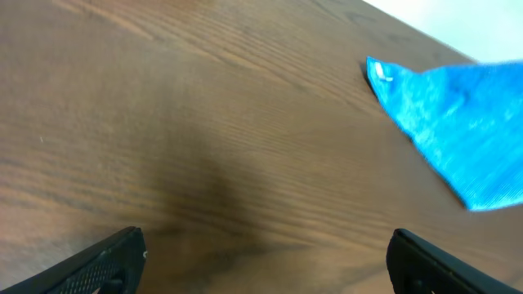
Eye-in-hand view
### How much more must the gripper move forward for its fingers to be level with the blue cloth @ (453, 104) (inches)?
In the gripper's forward direction, the gap from the tips to the blue cloth @ (453, 104) measures 11.6 inches.

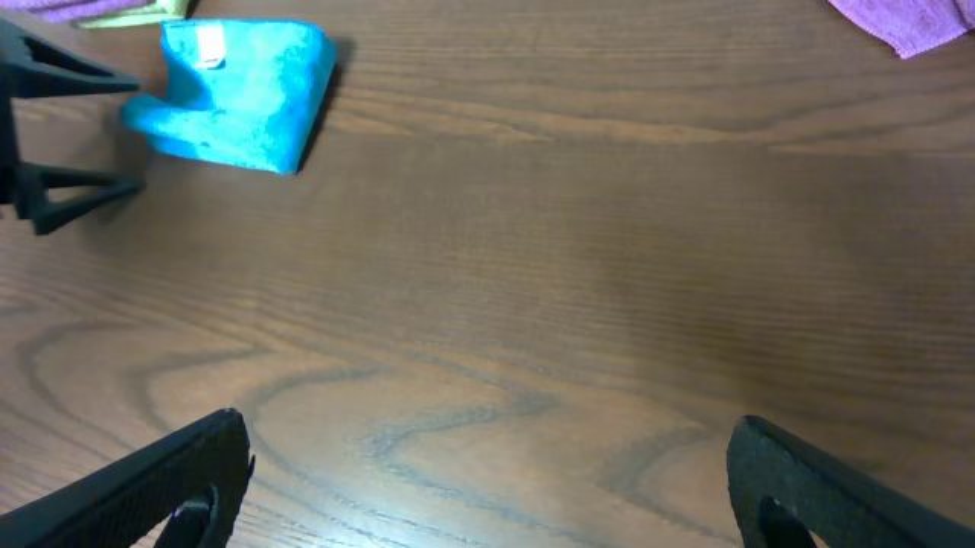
### How much more must the gripper move forward for its fingers to be level with the blue cloth @ (232, 119) (inches)?
In the gripper's forward direction, the gap from the tips to the blue cloth @ (232, 119) measures 12.2 inches.

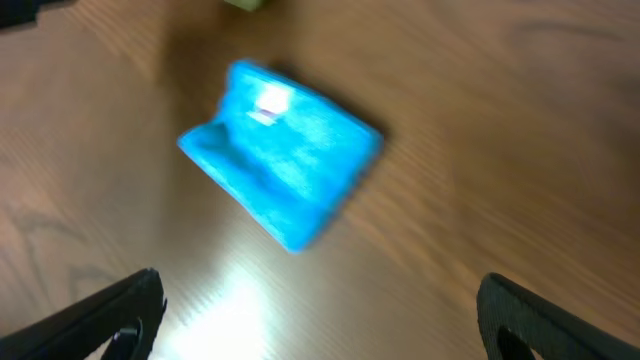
### How much more must the gripper move forward for its fingers to be level with the blue cloth @ (285, 150) (inches)?
In the gripper's forward direction, the gap from the tips to the blue cloth @ (285, 150) measures 8.0 inches.

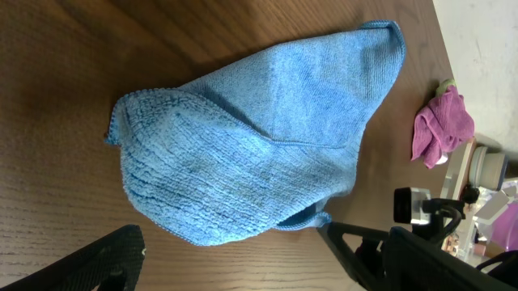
### How much more must the gripper move forward for its fingers to be level with the blue cloth @ (238, 141) (inches)?
In the gripper's forward direction, the gap from the tips to the blue cloth @ (238, 141) measures 4.3 inches.

